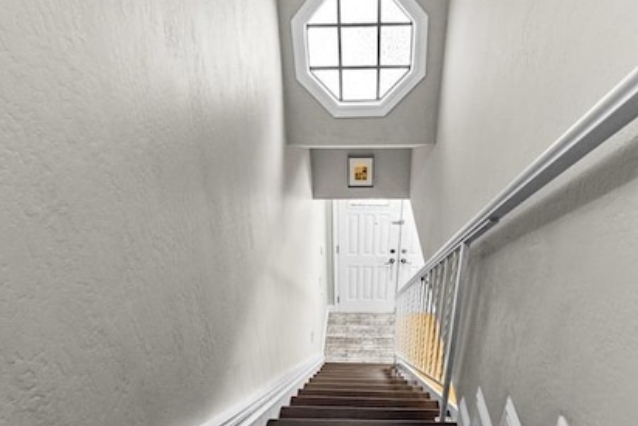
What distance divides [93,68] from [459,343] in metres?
1.69

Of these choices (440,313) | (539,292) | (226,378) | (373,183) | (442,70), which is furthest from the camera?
(373,183)

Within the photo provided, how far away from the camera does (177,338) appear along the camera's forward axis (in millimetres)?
1018

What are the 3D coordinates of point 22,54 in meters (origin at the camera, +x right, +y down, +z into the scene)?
(-0.34, -0.18, 0.56)

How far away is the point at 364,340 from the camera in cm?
558

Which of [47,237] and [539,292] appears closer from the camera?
[47,237]

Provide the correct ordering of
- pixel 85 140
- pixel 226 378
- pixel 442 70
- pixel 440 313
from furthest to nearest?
pixel 442 70 → pixel 440 313 → pixel 226 378 → pixel 85 140

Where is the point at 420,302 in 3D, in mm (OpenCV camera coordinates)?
(734, 646, 3055)

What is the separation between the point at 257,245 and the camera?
2054mm

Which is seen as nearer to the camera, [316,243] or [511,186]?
[511,186]

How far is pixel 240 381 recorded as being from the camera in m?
1.60

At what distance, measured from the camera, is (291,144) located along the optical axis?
341 centimetres

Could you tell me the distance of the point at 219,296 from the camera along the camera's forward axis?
4.49 ft

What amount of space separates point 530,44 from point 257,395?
160 cm

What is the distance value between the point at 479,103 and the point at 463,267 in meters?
0.81

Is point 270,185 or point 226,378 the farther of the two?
point 270,185

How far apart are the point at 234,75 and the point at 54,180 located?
1.20 meters

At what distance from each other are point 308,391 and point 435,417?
1.17 meters

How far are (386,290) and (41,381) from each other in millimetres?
5570

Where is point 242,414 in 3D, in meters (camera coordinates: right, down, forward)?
(-0.25, 0.67, 1.45)

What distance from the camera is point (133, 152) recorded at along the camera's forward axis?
0.83 metres

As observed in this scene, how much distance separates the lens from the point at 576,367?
83 cm

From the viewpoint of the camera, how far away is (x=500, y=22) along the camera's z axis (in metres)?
1.68
